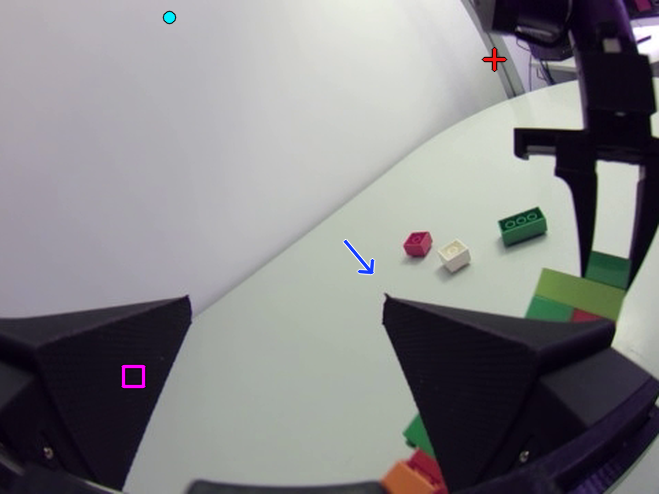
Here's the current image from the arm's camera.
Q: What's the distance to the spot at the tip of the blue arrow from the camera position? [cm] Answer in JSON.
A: {"value_cm": 47.2}
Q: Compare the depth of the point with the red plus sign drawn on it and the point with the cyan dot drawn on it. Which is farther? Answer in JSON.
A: {"value": "point with the red plus sign drawn on it"}
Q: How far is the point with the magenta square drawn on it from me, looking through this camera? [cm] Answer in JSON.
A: {"value_cm": 6.5}
